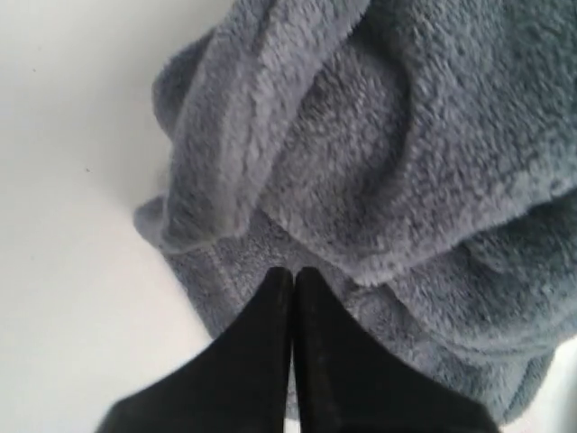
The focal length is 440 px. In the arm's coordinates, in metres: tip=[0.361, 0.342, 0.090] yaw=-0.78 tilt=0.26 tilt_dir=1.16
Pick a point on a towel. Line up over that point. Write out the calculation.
Towel: pixel (379, 162)
Going straight down, the gripper lands at: (304, 256)
Error right in the picture ~ 0.024 m
Error up in the picture ~ 0.043 m
Picture right, in the arm's axes = (cos(yaw), sin(yaw)) = (cos(-0.78), sin(-0.78)) = (0.711, -0.703)
Picture up, in the arm's axes = (-sin(yaw), cos(yaw)) = (0.703, 0.711)
Move = error right * picture right + error up * picture up = 0.024 * (0.711, -0.703) + 0.043 * (0.703, 0.711) = (0.047, 0.014) m
Goal = tip + move = (0.361, 0.342) + (0.047, 0.014) = (0.408, 0.356) m
Length of the move = sqrt(0.047**2 + 0.014**2) = 0.049 m
Lined up to begin with (within 0.02 m)? 0.049 >= 0.02, so no
